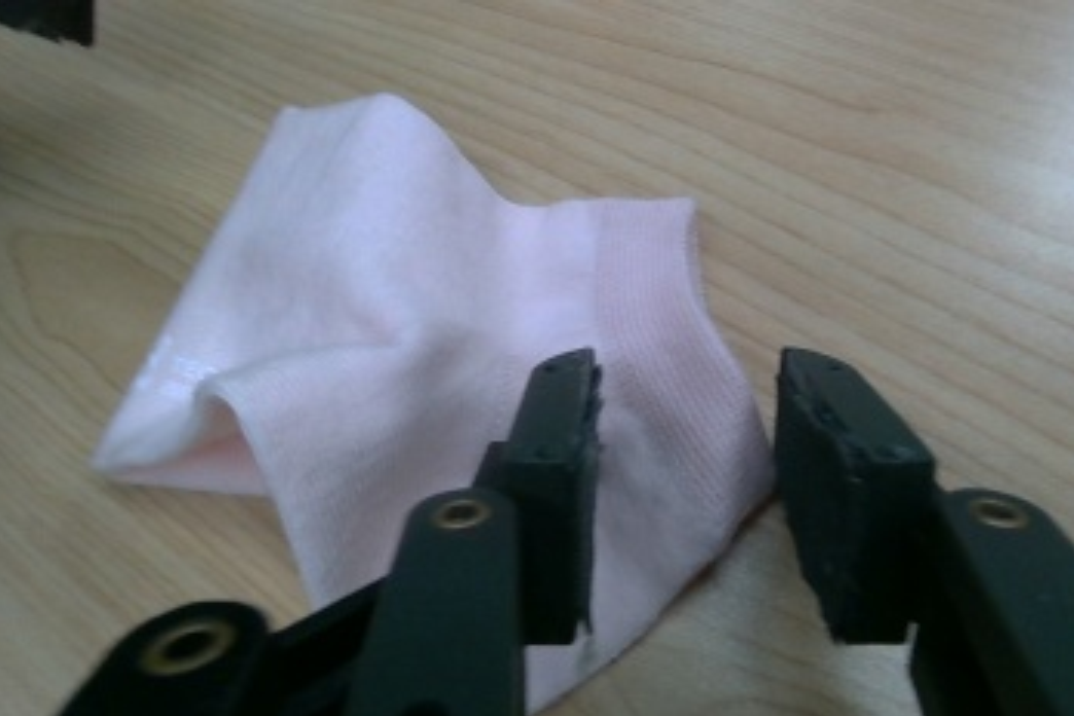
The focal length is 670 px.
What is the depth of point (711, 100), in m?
0.158
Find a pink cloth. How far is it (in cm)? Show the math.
Pixel: (387, 288)
Edge pixels: (210, 242), (732, 528)
Size in the image = √((732 - 210)² + (528 - 242)²) = 595 px
True size ≈ 9.8 cm
Distance = focal length × true size / size in the image = 670 × 9.8 / 595 = 11.0 cm
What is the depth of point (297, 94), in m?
0.169
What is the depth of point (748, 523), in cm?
10.5
